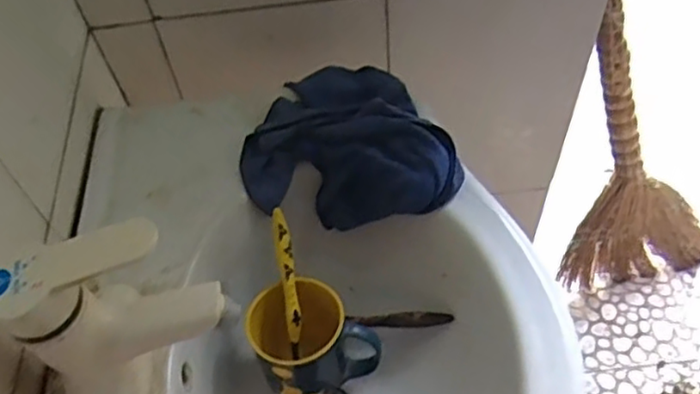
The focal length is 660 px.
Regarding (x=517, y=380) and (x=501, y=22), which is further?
(x=501, y=22)

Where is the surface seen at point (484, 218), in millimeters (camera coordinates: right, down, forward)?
(124, 19, 610)

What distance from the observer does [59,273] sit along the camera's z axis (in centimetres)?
39.8

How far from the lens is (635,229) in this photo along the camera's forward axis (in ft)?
4.221

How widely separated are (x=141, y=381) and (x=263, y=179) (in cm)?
21.8

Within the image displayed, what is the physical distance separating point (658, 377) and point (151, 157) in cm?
106.3

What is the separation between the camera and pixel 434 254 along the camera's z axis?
24.61 inches

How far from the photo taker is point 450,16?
781 millimetres

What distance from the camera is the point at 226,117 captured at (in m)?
0.680

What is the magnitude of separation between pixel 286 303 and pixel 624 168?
726 mm

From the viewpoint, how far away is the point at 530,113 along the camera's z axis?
3.125 feet

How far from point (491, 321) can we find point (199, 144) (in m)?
0.328

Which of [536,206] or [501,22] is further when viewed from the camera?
[536,206]

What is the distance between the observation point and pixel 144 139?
66.9 cm

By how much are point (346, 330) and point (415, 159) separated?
0.548 ft

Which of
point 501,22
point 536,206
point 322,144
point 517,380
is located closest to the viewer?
point 517,380

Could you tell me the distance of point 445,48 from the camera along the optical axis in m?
0.827

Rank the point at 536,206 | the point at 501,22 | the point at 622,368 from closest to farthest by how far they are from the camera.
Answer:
the point at 501,22
the point at 536,206
the point at 622,368

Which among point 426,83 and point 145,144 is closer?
point 145,144

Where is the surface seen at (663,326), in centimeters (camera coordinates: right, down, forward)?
(62.7, 25.9, 132.8)

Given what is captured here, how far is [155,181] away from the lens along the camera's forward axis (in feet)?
2.085

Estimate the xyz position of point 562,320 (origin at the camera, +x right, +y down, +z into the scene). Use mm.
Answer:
(174, 101, 543)

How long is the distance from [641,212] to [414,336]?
0.787m
